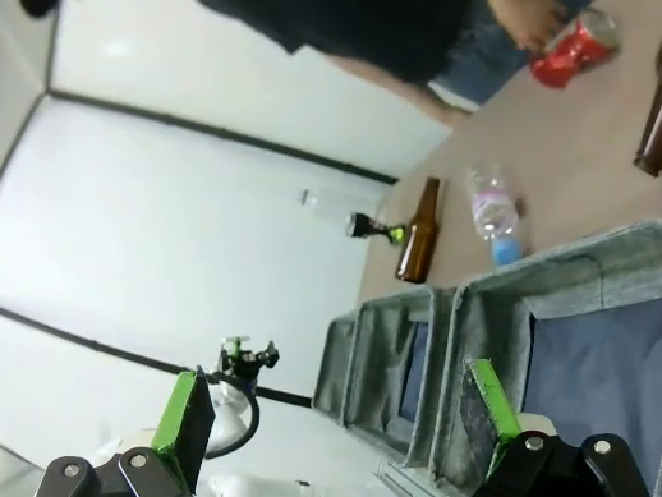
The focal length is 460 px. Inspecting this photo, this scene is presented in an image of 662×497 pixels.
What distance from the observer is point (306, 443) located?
148.1cm

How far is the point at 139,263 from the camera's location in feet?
5.05

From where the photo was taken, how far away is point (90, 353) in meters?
1.42

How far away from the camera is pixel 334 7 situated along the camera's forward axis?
2.172 ft

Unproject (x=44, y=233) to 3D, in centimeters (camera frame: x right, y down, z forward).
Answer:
(-105.4, -5.4, 149.1)

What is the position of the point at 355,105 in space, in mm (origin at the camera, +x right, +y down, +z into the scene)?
(91, -518, 1634)

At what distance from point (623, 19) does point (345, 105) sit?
4.288 ft

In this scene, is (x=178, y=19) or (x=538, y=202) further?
(x=178, y=19)

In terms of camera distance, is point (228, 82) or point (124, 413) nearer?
point (124, 413)

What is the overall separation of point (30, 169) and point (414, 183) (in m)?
1.49

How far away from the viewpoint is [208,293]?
155.2 centimetres

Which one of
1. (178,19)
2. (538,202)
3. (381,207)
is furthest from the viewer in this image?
(178,19)

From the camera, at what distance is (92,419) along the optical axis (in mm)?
1476

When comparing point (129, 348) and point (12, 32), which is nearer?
point (129, 348)

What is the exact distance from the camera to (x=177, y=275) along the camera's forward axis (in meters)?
1.55

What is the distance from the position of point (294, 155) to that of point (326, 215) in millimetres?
288

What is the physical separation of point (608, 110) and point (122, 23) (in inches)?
65.08

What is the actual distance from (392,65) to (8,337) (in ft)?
5.11

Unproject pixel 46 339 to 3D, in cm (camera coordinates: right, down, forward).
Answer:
(-98.8, 31.9, 139.5)

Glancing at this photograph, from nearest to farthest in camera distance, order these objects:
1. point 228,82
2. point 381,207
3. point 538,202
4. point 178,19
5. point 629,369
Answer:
point 629,369 → point 538,202 → point 381,207 → point 178,19 → point 228,82

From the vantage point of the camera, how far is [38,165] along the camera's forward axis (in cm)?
158.2

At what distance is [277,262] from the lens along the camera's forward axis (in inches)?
64.32

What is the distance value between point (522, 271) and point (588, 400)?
0.13 metres
